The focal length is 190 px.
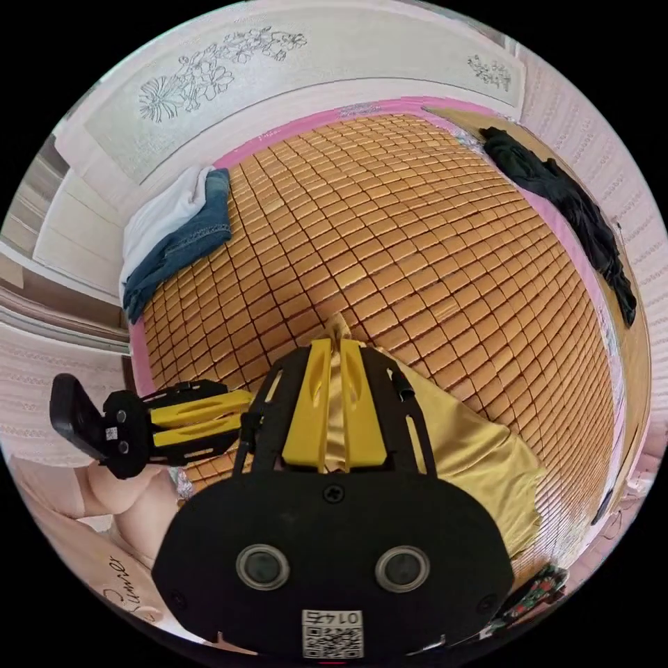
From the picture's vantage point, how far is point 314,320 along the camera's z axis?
250 mm

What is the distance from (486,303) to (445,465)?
8.85 inches

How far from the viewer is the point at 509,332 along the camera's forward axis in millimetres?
215

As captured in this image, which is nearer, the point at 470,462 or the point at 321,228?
the point at 470,462

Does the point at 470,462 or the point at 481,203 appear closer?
the point at 470,462

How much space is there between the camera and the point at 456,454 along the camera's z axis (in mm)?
196

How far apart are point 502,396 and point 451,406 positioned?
0.084m

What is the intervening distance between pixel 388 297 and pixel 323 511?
0.239m

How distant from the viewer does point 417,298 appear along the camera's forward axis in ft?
0.785

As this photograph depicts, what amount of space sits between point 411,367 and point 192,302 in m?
0.362

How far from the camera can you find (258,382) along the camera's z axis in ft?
0.801

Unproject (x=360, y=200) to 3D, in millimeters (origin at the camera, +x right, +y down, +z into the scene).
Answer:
(41, -234, 277)

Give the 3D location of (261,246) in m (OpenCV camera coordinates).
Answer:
(-0.120, -0.153, 0.282)

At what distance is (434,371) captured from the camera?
0.221 m

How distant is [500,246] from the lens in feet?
0.781

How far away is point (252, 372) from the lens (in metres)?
0.247

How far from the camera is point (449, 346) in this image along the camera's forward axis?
22.4 cm

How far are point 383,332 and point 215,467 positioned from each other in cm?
31.7

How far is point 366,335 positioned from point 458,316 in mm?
127

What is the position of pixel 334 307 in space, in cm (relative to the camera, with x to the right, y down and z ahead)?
(-0.2, -4.4, 25.0)
